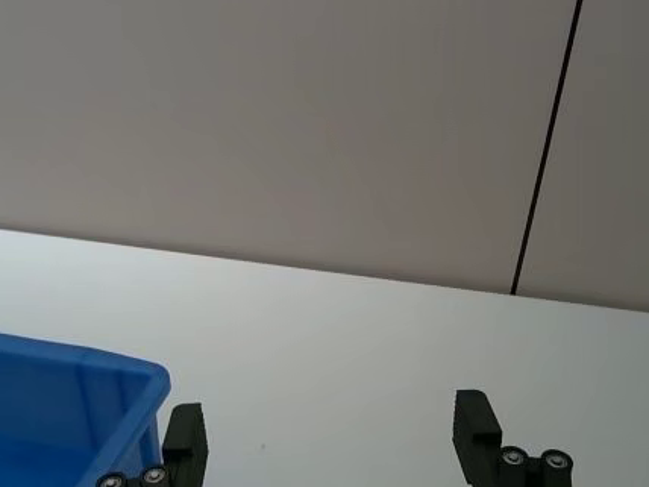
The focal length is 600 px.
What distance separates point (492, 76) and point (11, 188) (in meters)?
0.456

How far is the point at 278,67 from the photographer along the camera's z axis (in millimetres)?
479

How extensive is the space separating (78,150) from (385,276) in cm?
30.5

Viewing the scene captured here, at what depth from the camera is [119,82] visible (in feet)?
1.670

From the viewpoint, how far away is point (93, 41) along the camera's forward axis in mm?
497

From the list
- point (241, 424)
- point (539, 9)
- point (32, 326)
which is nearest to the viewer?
point (241, 424)

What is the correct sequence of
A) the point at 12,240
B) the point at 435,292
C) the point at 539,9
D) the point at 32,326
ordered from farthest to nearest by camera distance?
the point at 12,240
the point at 435,292
the point at 32,326
the point at 539,9

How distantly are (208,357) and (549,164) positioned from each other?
303mm

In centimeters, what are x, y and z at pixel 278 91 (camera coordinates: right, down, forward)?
(-3.8, -12.3, 48.8)

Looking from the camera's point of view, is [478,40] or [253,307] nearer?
[478,40]

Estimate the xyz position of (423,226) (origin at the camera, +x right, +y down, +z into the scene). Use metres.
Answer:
(0.086, -0.014, 0.518)

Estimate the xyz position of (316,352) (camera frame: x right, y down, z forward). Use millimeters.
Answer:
(-6, 82, 447)

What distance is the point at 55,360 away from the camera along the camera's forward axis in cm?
31.7

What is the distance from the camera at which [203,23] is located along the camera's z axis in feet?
1.557

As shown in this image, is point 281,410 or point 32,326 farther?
point 32,326

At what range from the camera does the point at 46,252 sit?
55.3cm

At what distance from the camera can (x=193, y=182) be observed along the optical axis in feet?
1.771

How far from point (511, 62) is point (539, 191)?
106 mm

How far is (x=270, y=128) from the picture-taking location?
50.3cm

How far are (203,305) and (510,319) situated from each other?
0.253m

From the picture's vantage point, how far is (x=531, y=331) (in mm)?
479

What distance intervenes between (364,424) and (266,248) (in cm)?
22.1

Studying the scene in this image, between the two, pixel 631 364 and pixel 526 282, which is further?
pixel 526 282
